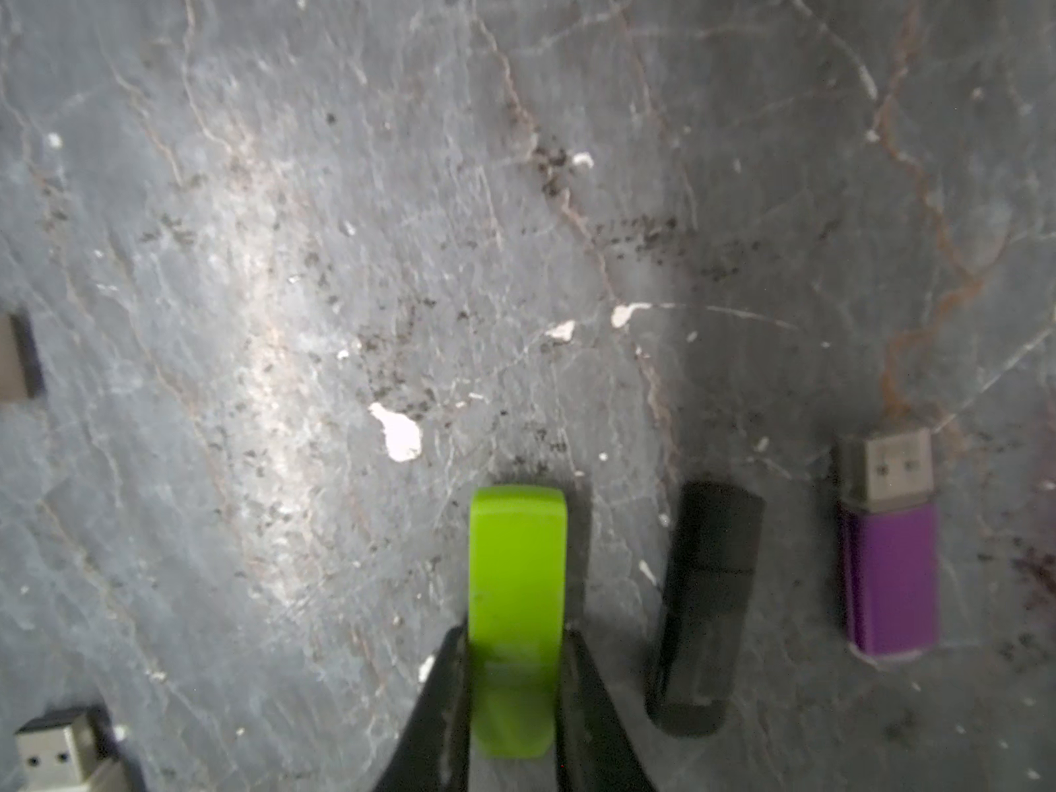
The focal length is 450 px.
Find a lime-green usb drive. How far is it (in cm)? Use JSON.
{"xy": [517, 583], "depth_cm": 8.6}
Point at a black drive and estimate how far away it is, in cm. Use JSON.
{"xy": [705, 597], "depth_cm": 9.1}
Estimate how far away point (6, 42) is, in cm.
7.8
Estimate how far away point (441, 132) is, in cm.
8.3
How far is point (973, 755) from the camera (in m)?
0.11
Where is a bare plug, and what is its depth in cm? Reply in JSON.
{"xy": [891, 575], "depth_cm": 9.3}
